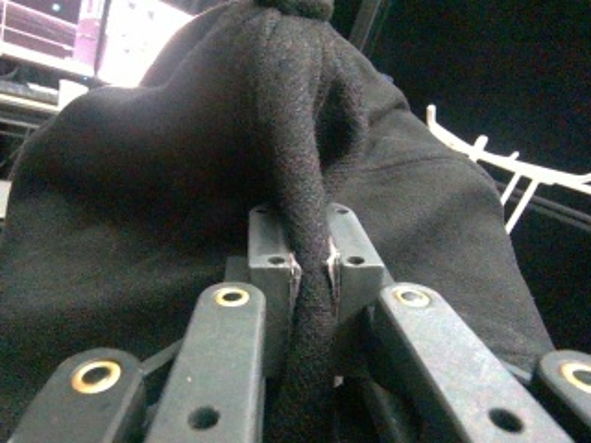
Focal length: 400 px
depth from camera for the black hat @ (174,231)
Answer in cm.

About 13.0 centimetres.

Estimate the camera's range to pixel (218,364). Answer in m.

About 0.057 metres.

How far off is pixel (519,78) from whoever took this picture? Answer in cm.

About 187.9 centimetres.

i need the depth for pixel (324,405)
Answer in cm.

About 7.8 centimetres.

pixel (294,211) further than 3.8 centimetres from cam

Yes.

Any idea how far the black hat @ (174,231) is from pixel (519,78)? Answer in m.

About 2.134 metres.

